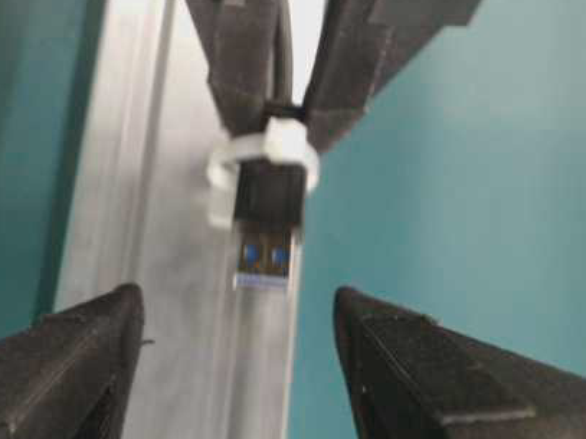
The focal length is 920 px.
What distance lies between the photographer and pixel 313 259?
0.843 feet

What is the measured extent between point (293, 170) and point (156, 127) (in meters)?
0.078

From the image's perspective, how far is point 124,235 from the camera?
233 mm

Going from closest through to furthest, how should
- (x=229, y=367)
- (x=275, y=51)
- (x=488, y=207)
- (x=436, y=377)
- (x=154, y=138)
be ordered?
(x=436, y=377), (x=275, y=51), (x=229, y=367), (x=154, y=138), (x=488, y=207)

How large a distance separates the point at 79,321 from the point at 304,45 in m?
0.159

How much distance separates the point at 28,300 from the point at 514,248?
0.451 ft

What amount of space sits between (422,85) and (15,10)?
0.124 metres

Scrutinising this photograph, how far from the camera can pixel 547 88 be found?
28.6 cm

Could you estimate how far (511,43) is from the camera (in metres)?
0.290

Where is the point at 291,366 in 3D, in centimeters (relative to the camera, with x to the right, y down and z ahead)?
(0.0, 3.6, 22.4)

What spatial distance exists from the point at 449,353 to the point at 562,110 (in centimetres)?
19.4

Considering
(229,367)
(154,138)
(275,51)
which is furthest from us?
(154,138)

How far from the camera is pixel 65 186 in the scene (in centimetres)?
25.5

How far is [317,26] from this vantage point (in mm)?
269

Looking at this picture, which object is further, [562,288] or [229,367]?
[562,288]

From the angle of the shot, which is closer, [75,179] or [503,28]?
[75,179]

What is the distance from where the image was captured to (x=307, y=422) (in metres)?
0.239

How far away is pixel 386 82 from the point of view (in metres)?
0.169

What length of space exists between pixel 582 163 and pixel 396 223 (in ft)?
0.202

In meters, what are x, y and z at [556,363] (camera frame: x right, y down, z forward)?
(0.073, 0.040, 0.256)

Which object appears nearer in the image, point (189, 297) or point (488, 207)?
point (189, 297)

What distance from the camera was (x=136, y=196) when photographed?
237 mm

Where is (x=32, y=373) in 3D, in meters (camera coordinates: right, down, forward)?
(-0.029, 0.017, 0.100)
